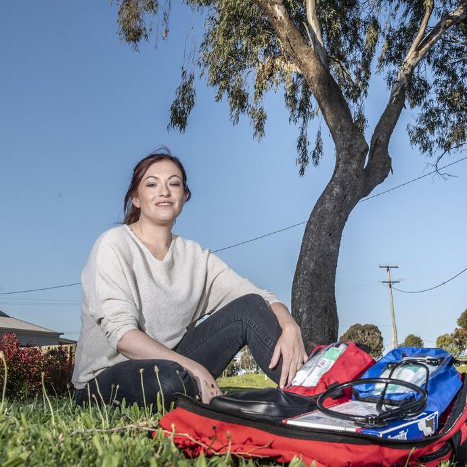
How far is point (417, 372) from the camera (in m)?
1.934
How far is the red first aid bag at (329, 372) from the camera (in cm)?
217.8
